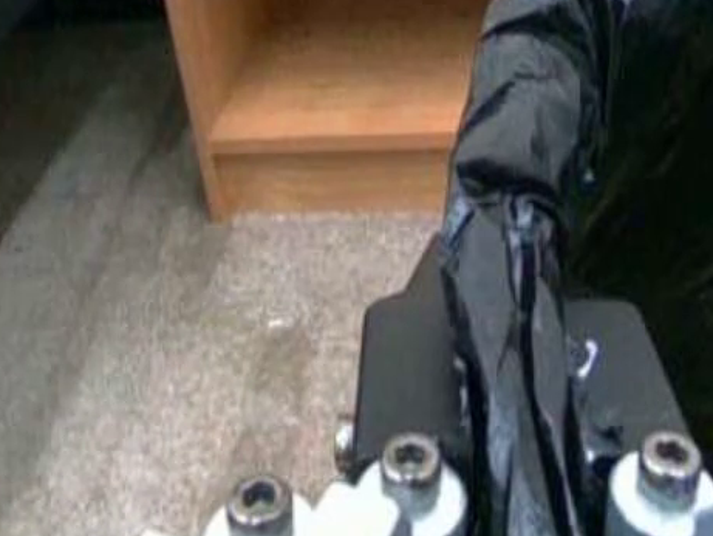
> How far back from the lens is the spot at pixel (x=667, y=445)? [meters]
0.091 meters.
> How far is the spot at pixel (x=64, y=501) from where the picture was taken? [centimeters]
56.4 centimeters.
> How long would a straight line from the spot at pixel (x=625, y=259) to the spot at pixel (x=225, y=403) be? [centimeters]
46.5 centimeters.
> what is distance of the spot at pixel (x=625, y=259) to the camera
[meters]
0.181 meters.
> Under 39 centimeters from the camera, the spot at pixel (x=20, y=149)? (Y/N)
N.
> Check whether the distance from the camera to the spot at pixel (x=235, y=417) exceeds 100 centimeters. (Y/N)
N.
